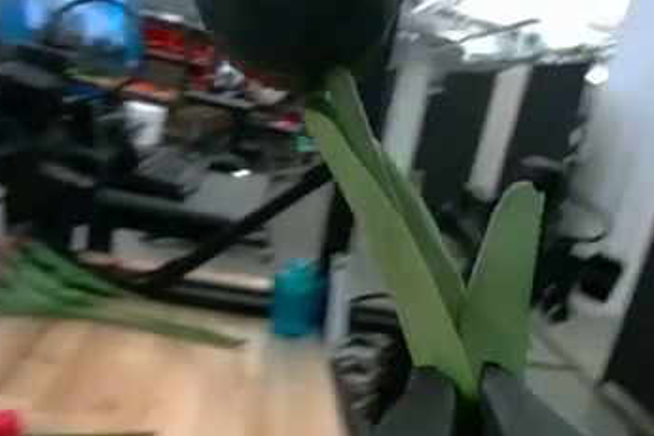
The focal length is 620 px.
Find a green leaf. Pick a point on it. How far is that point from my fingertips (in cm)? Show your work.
Where the fingertips would meet: pixel (458, 393), depth ~ 11.0 cm
Green leaf: pixel (495, 317), depth ~ 11.3 cm
Ahead = object depth - fingertip depth = 11.3 - 11.0 = 0.3 cm
Right of the fingertips ~ 0.7 cm
Down from the fingertips ~ -1.3 cm
Total distance = sqrt(ahead**2 + right**2 + down**2) = sqrt(0.3**2 + 0.7**2 + (-1.3)**2) = 1.5 cm
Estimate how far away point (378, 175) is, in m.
0.120
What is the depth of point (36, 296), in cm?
71.2
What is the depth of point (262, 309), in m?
0.858
